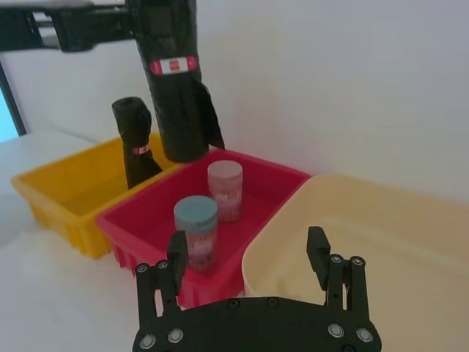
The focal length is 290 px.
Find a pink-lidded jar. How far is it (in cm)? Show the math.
Location: (225, 172)
Opposite edges: (224, 160), (224, 221)
Apparent size = 221 - 160 = 61 px
Actual size ≈ 9.0 cm
Depth = focal length * actual size / apparent size = 290 * 9.0 / 61 = 42.8 cm
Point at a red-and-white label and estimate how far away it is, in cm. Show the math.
Location: (178, 65)
Opposite edges: (150, 69), (197, 62)
Apparent size = sqrt((197 - 150)^2 + (69 - 62)^2) = 48 px
Actual size ≈ 3.7 cm
Depth = focal length * actual size / apparent size = 290 * 3.7 / 48 = 22.4 cm
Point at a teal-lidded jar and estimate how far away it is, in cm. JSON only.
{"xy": [196, 212], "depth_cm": 31.9}
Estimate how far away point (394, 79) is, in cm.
33.3
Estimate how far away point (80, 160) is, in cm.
47.0
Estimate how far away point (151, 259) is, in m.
0.279
